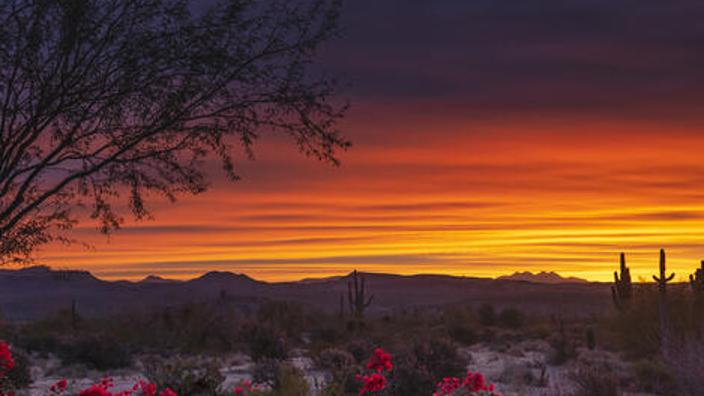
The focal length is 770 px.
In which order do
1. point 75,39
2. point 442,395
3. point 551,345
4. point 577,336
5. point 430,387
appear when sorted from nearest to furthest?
point 442,395 → point 75,39 → point 430,387 → point 551,345 → point 577,336

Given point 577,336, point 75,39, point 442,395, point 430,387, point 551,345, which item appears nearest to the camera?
point 442,395

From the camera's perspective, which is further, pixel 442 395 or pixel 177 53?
pixel 177 53

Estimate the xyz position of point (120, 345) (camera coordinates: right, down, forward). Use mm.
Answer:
(-9825, 6290, 32642)

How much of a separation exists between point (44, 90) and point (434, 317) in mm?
48713

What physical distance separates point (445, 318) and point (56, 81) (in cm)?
4390

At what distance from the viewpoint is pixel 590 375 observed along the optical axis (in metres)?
13.1

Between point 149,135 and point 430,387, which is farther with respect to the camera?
point 430,387

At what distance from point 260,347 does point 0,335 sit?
1450 centimetres

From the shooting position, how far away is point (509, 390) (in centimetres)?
2040

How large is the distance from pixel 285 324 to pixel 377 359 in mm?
39649

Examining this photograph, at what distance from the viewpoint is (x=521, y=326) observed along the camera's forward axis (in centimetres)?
4958

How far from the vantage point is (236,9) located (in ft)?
40.3

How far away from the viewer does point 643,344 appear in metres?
28.8

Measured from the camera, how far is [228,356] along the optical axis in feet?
114

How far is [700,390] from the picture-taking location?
11.7 meters

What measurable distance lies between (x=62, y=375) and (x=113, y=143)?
61.4 feet

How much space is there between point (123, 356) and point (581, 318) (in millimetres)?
43197

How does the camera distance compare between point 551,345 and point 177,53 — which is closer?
point 177,53

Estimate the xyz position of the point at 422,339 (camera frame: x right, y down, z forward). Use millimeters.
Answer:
(2138, 4296, 23094)

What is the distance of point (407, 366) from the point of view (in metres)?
18.6

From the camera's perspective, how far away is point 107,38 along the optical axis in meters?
11.7

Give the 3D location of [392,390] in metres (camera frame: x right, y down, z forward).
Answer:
(0.99, 4.73, 18.68)
